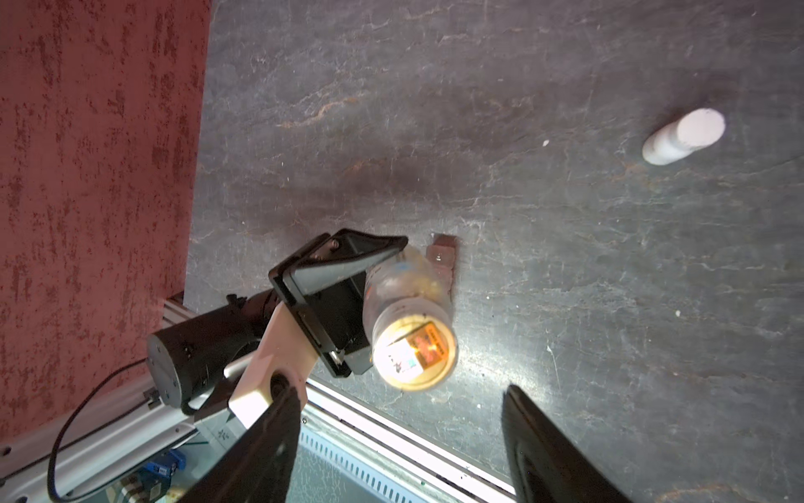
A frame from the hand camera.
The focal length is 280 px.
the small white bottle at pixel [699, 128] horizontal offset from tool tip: Right 26.7 centimeters.
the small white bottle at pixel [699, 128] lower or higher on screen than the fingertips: Higher.
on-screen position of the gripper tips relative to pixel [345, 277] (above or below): Below.
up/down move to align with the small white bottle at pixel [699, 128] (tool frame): Up 6.1 centimeters.
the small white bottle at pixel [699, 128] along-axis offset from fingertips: 19.9 centimeters.
